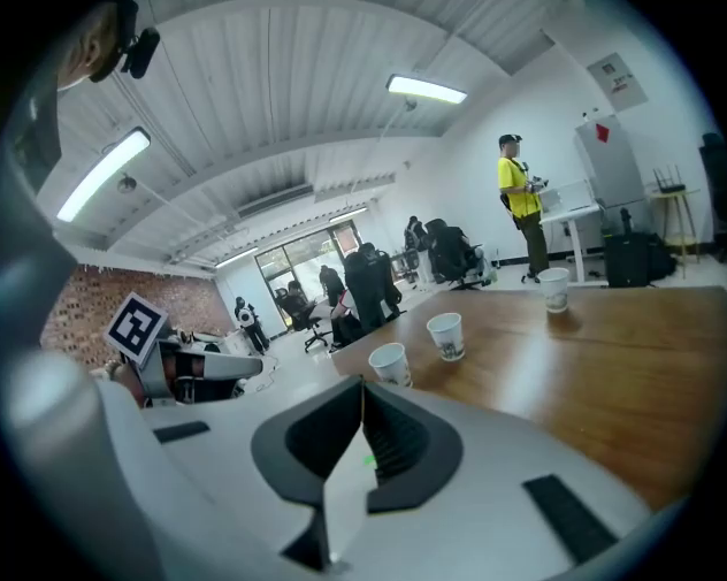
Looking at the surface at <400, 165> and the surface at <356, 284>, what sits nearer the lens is the surface at <356, 284>.
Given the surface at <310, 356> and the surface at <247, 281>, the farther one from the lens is the surface at <247, 281>.
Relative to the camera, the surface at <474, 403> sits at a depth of 0.2 m.
